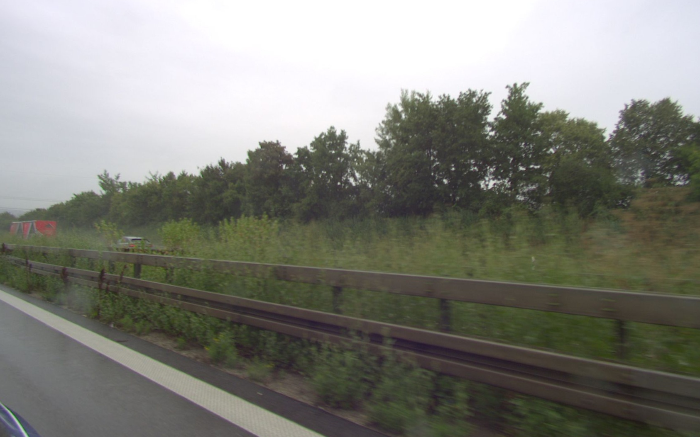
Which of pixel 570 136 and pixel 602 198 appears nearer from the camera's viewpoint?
pixel 602 198

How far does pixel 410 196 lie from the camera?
33055mm

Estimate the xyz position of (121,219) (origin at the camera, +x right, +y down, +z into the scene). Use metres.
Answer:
(-41.10, 0.27, 74.56)

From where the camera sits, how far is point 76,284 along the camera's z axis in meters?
8.89

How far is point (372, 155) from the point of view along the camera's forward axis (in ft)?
130

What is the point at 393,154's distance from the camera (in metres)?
41.7

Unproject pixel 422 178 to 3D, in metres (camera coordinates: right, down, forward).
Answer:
(5.80, -3.12, 33.43)

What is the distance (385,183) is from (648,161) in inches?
816

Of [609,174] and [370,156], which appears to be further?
[370,156]

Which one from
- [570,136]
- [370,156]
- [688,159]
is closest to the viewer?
[688,159]

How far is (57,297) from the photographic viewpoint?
31.8ft

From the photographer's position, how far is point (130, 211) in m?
73.7

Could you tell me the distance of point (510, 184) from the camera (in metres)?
36.3

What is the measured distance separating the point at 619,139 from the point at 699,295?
29.9 metres

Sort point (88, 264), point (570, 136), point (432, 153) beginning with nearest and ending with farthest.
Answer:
point (88, 264)
point (570, 136)
point (432, 153)

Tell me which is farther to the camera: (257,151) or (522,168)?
(257,151)

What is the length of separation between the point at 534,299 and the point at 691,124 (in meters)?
30.8

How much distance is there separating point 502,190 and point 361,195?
13434 mm

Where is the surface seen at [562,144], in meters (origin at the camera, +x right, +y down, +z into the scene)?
(15.25, -5.15, 29.76)

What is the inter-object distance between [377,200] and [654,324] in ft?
111

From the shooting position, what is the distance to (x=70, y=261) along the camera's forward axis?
1029cm

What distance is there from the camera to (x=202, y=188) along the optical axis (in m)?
56.0

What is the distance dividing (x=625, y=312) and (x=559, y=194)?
28638mm
